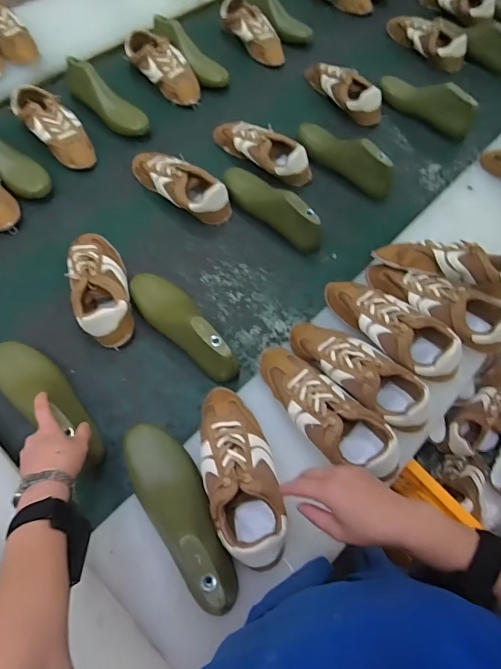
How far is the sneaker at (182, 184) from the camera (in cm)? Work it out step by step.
Edges: (134, 157), (231, 216)
Actual span across the line of sight ≈ 22.3 cm
Apparent span = √((231 − 134)² + (216 − 157)²) = 114 px
Focal length ≈ 430 px
Depth = focal length × actual span / apparent span = 430 × 22.3 / 114 = 84.1 cm
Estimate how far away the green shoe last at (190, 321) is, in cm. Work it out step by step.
Edges: (131, 279), (238, 374)
Actual span across the line of sight ≈ 23.5 cm
Apparent span = √((238 − 131)² + (374 − 279)²) = 143 px
Depth = focal length × actual span / apparent span = 430 × 23.5 / 143 = 70.7 cm
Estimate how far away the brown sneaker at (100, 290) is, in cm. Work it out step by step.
Edges: (92, 233), (109, 348)
Actual span across the line of sight ≈ 19.8 cm
Apparent span = √((109 − 92)² + (348 − 233)²) = 116 px
Depth = focal length × actual span / apparent span = 430 × 19.8 / 116 = 73.4 cm
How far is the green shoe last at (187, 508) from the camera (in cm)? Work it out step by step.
Edges: (135, 426), (234, 603)
Actual span across the line of sight ≈ 24.8 cm
Apparent span = √((234 − 135)² + (603 − 426)²) = 203 px
Depth = focal length × actual span / apparent span = 430 × 24.8 / 203 = 52.5 cm
